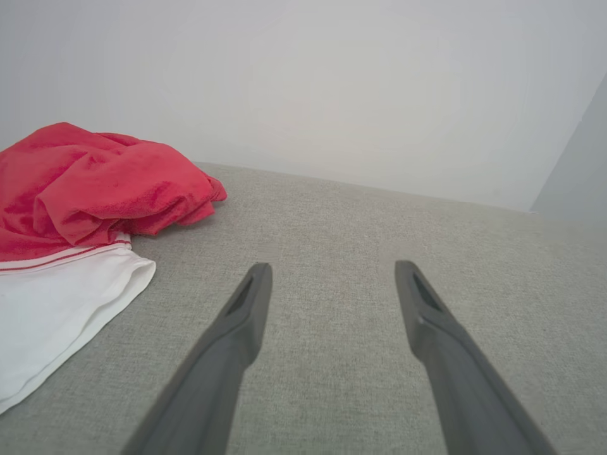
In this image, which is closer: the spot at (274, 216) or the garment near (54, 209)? The garment near (54, 209), I think.
